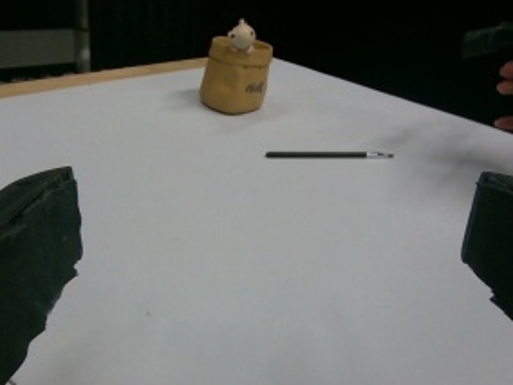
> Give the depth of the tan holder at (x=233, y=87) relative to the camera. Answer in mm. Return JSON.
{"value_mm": 456}
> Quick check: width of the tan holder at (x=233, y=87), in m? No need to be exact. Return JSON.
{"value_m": 0.08}
